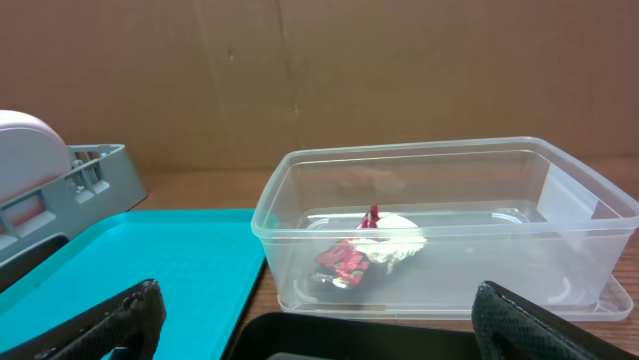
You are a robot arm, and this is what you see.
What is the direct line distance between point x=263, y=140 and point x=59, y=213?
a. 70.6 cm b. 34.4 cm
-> b. 34.4 cm
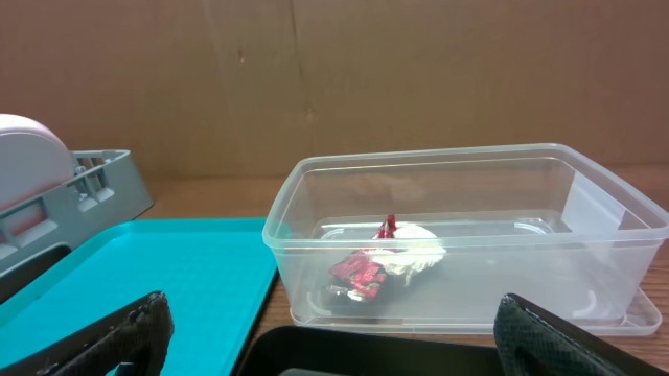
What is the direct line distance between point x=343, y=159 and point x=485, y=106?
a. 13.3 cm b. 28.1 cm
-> b. 28.1 cm
